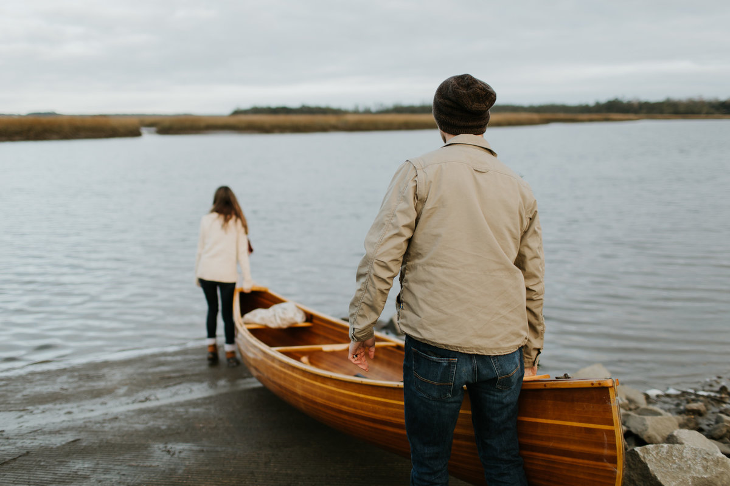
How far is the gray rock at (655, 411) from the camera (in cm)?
462.5
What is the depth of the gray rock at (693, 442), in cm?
375.2
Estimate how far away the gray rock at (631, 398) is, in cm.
496.5
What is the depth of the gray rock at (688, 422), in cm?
457.0
